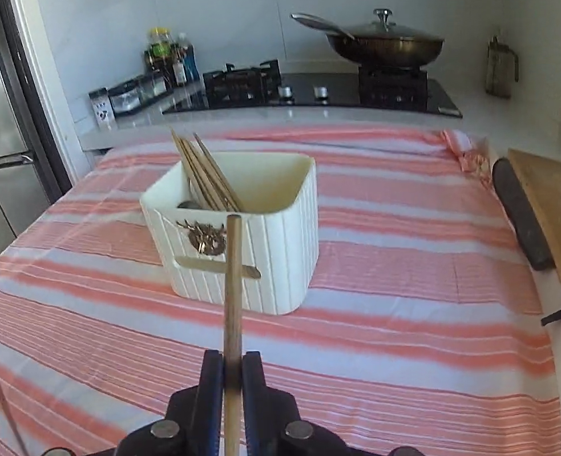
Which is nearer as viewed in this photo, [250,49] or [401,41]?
[401,41]

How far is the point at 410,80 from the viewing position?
2.641 feet

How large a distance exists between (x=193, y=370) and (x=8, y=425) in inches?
8.63

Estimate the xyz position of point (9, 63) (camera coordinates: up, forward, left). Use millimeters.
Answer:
(491, 678, 715)

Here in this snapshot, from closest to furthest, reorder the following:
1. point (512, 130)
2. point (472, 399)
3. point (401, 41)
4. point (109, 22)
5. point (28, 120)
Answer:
1. point (472, 399)
2. point (512, 130)
3. point (401, 41)
4. point (28, 120)
5. point (109, 22)

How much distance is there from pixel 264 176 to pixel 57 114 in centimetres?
75.1

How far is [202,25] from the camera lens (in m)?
1.163

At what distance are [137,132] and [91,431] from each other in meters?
0.747

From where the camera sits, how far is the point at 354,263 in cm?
41.3

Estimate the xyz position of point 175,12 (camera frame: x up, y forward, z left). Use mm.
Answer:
(860, 1144, 371)

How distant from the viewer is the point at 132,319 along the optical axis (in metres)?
0.365

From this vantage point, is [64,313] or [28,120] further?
[28,120]

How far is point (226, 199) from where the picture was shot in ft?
1.308

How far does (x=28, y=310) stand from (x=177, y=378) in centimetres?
26.9

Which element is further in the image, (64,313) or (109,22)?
(109,22)

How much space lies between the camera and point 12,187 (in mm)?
1018

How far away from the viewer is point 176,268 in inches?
14.27

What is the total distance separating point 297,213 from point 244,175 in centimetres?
12.7

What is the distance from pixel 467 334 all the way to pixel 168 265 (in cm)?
32.6

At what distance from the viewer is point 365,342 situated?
1.050 feet

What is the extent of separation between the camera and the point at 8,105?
791 mm

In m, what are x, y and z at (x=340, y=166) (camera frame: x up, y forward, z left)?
(0.111, 0.625, -0.111)

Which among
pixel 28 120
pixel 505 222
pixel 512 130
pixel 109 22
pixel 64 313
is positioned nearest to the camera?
pixel 64 313
